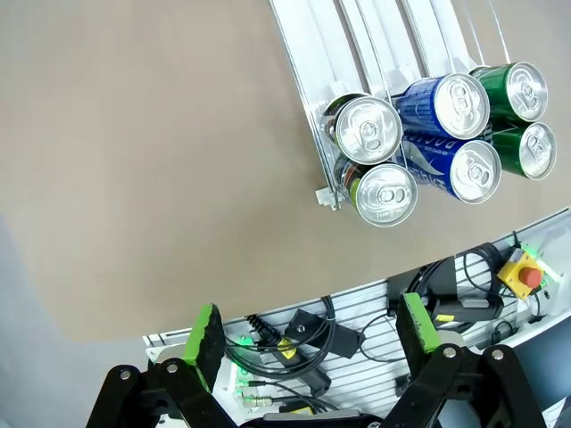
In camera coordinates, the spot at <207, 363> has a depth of 11.6 centimeters.
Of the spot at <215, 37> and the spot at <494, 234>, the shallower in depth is the spot at <215, 37>.
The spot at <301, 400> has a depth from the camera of 63.4 centimeters.
